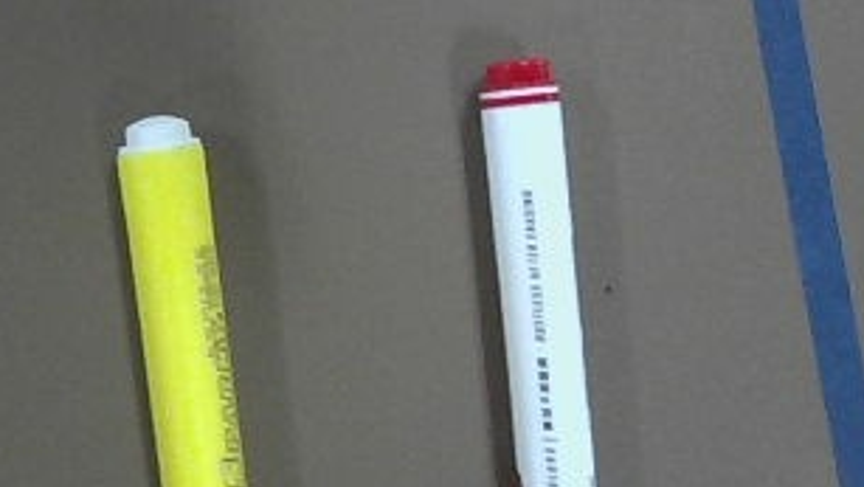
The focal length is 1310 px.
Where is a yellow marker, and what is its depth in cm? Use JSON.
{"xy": [161, 161], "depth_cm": 24.0}
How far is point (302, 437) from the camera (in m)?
0.259
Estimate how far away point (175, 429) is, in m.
0.242
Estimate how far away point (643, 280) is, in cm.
27.0
